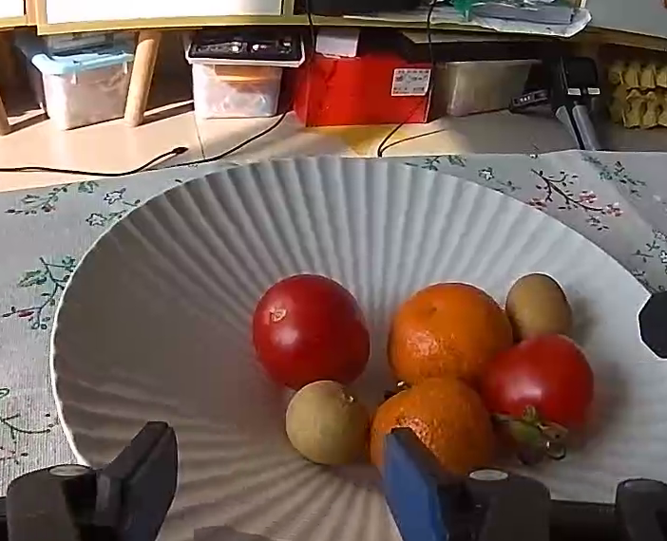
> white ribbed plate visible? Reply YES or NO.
YES
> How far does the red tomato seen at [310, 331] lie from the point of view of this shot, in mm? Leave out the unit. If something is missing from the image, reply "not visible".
217
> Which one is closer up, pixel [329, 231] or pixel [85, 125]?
pixel [329, 231]
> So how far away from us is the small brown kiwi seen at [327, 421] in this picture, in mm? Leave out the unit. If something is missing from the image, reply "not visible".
201
